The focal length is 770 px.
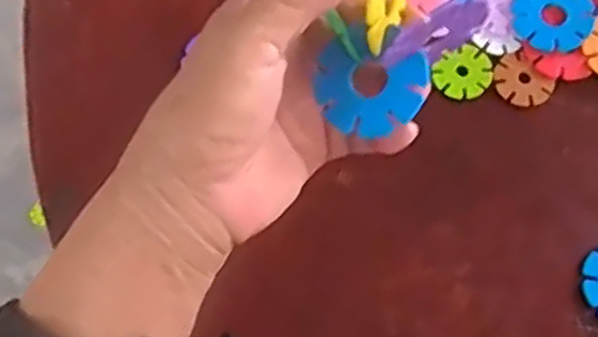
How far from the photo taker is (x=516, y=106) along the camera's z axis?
0.40 metres

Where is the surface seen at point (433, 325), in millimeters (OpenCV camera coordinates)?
(64, 75, 366)

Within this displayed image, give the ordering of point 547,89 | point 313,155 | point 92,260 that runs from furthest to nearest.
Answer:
point 547,89 → point 313,155 → point 92,260

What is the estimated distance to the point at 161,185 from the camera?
264 millimetres

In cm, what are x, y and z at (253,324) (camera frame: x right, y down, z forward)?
(-2.1, 7.3, 36.1)

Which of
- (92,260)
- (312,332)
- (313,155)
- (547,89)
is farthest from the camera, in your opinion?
(547,89)

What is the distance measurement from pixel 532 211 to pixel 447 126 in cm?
6.1

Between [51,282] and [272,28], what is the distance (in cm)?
11.5

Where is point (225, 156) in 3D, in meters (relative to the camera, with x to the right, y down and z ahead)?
(-0.025, -0.004, 0.267)

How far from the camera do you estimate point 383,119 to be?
288 millimetres

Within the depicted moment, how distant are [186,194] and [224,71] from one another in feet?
0.14

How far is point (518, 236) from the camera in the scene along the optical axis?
1.246 ft

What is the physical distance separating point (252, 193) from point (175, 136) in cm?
3.6

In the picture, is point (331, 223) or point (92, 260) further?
point (331, 223)

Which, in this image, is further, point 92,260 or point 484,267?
point 484,267

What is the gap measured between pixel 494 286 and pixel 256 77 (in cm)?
17.9

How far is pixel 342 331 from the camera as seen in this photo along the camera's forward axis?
365mm

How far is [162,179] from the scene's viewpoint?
26.4 cm

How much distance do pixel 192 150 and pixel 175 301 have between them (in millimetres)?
57

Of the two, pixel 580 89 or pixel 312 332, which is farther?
pixel 580 89

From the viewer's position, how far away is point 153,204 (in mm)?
264

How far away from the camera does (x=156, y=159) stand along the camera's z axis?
0.26m

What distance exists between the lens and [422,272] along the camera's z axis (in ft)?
1.23
